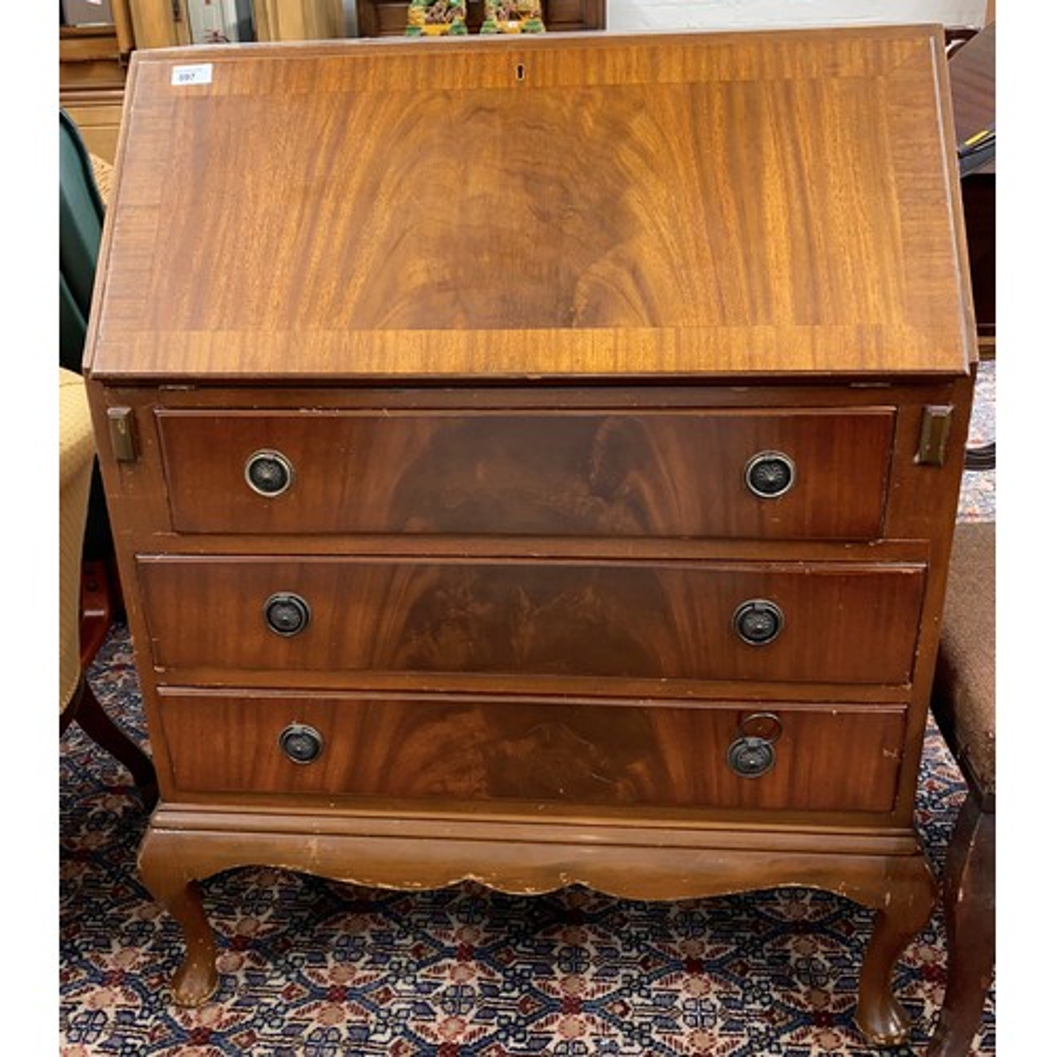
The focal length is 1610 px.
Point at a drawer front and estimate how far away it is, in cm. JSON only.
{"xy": [533, 620], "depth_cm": 147.8}
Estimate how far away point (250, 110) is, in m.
1.46
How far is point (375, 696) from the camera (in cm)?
152.9
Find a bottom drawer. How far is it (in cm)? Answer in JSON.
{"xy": [535, 749], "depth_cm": 154.0}
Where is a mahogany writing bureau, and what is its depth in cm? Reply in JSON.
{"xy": [535, 459], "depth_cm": 141.2}
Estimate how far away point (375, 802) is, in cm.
158.1
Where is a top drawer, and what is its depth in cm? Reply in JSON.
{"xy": [533, 472], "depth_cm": 141.7}
